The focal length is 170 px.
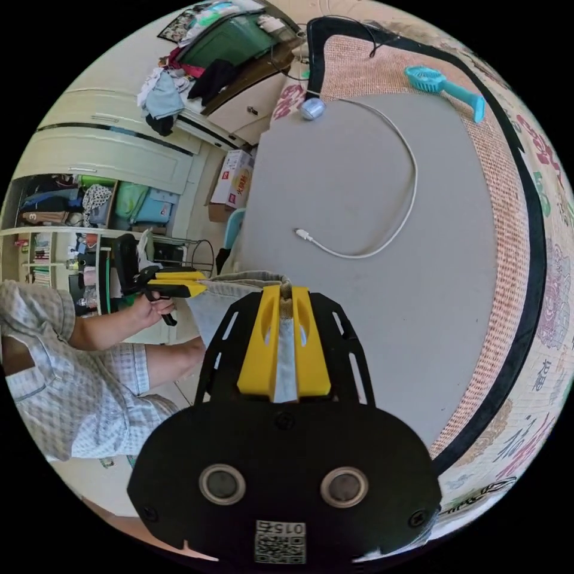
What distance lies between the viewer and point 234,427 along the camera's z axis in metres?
0.042

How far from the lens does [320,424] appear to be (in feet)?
0.142

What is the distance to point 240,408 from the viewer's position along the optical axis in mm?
48
